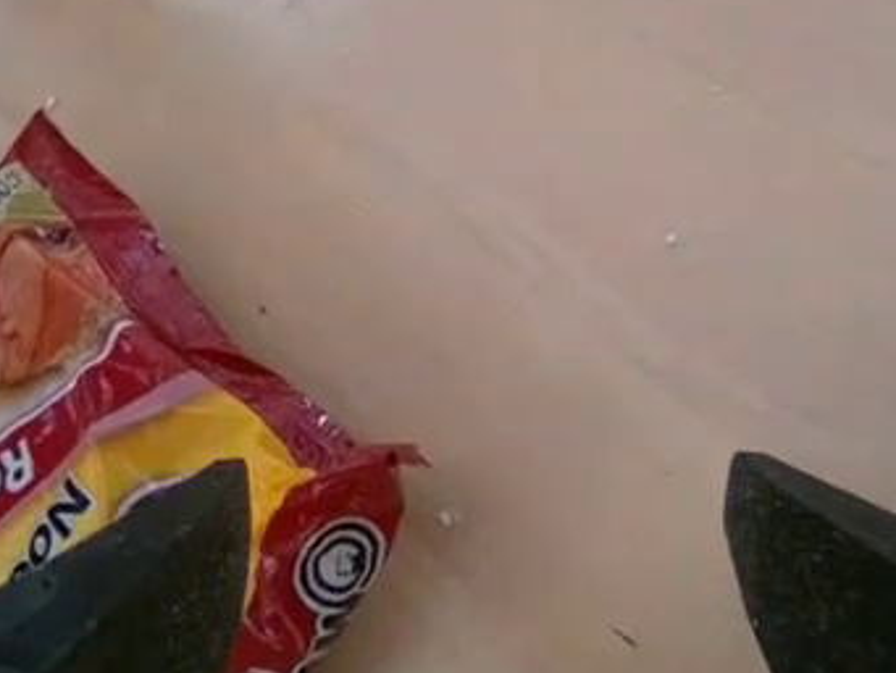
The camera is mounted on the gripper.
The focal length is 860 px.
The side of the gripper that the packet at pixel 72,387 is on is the left.
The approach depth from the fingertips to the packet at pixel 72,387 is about 0.045 m.
